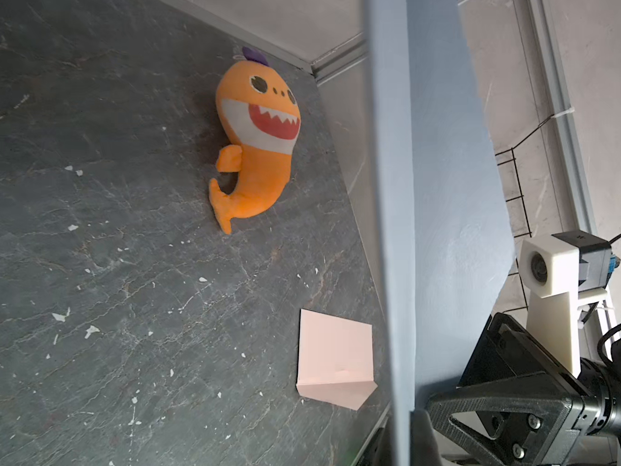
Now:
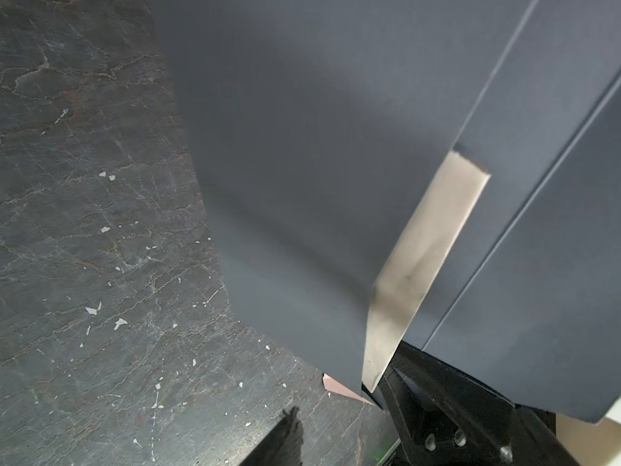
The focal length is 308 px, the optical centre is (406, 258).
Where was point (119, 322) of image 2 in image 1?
[91, 329]
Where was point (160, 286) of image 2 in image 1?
[134, 290]
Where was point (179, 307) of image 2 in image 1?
[154, 313]
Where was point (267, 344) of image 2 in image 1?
[242, 351]
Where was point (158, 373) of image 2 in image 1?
[135, 386]
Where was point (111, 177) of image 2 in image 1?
[78, 172]
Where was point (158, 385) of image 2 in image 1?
[135, 399]
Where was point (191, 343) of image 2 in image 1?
[168, 352]
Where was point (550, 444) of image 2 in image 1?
on the gripper
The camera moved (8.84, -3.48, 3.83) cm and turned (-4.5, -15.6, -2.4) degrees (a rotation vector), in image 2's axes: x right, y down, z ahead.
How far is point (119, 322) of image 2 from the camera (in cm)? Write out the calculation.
Match in image 1: (91, 329)
Lens distortion: small
With the camera's turn undone = (91, 329) rotated by (4.5, 15.6, 2.4) degrees = (229, 284)
Disparity in x = 229 − 119 = 110 px
Pixels from centre = 229 − 406 = -177 px
Depth = (focal length × move right − pixels from centre × move ahead) / disparity = (308 × 8.84 − (-177) × 3.83) / 110 = (2722.72 − (-677.91)) / 110 = 3400.63 / 110 = 30.9 cm
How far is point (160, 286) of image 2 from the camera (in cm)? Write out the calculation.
Match in image 1: (134, 290)
Lens distortion: small
With the camera's turn undone = (134, 290) rotated by (4.5, 15.6, 2.4) degrees = (257, 254)
Disparity in x = 257 − 160 = 97 px
Pixels from centre = 257 − 406 = -149 px
Depth = (focal length × move right − pixels from centre × move ahead) / disparity = (308 × 8.84 − (-149) × 3.83) / 97 = (2722.72 − (-570.67)) / 97 = 3293.39 / 97 = 34.0 cm
